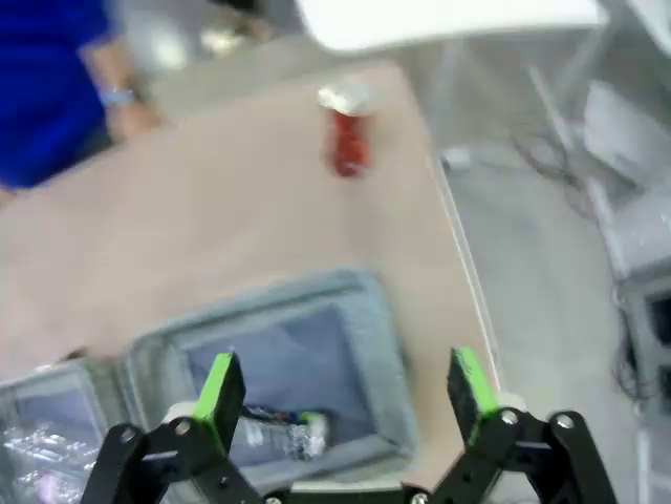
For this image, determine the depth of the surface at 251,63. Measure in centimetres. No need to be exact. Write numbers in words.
One hundred seventy-three centimetres.
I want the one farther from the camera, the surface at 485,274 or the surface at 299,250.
The surface at 485,274.
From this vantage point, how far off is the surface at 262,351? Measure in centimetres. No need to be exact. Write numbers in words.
Forty-three centimetres.
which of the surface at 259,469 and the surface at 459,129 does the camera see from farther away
The surface at 459,129.
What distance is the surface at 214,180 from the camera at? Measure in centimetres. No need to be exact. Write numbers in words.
Fifty centimetres.
